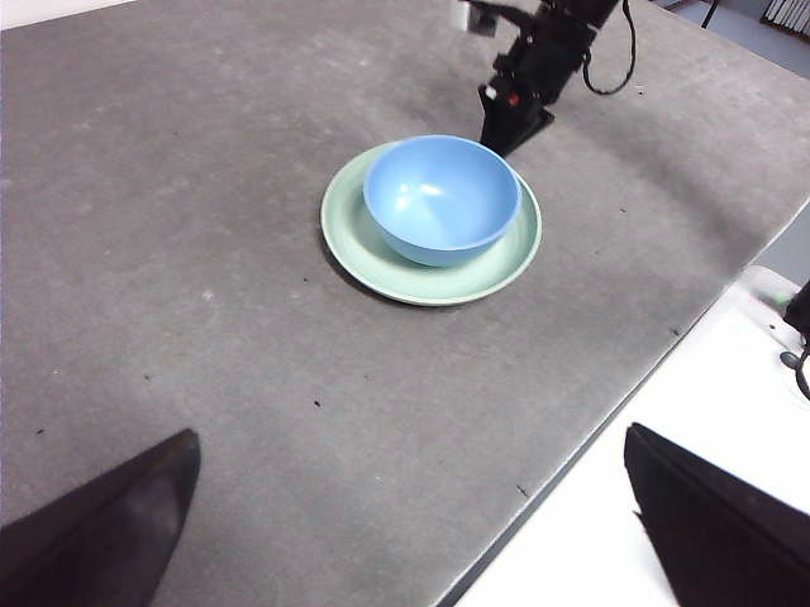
How far the fingers are from the green plate located at (417, 281), in centimetres?
Answer: Approximately 38.1cm
